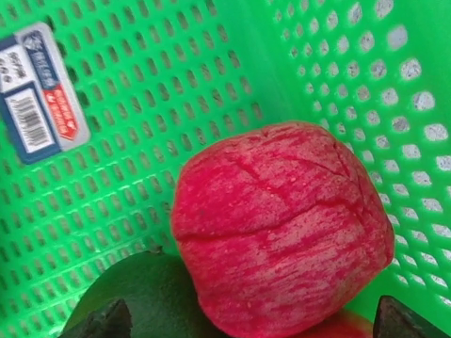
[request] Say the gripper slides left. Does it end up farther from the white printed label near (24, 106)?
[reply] No.
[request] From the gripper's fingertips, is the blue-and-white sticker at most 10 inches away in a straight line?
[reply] Yes.
